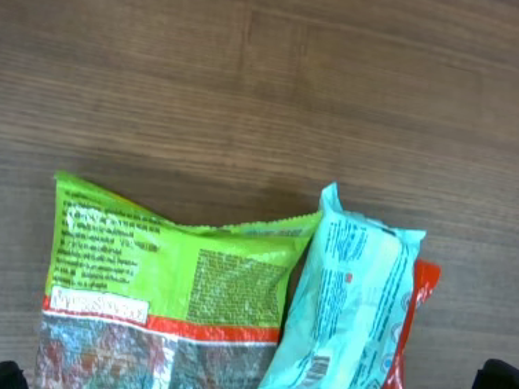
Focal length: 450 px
Input: In an unaltered print of this photo, which half, left or right, should you tell a friend to check for the part of the green snack bag near x=164, y=294?
Output: Left.
Input: Suppose two copies of the green snack bag near x=164, y=294 slid sideways at the same speed in opposite directions. Which way, left or right, is the one that exits the photo first going?
Output: Left.
